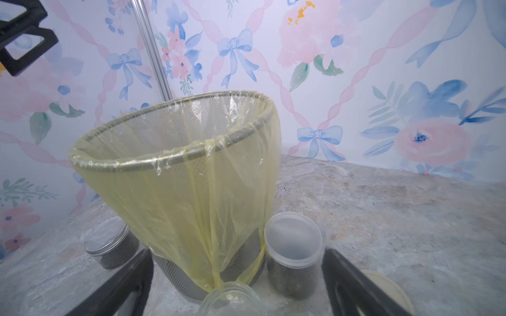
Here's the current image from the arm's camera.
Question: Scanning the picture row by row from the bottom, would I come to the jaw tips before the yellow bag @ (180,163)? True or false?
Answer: True.

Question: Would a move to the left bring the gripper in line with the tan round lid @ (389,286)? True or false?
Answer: False.

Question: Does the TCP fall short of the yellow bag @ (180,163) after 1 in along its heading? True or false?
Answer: True.

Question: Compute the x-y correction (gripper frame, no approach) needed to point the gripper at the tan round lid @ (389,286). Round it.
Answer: 23 cm right and 20 cm down.

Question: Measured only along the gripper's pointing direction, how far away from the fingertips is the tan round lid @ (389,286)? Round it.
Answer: 10 cm.

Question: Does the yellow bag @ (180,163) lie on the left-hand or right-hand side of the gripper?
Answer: Left.

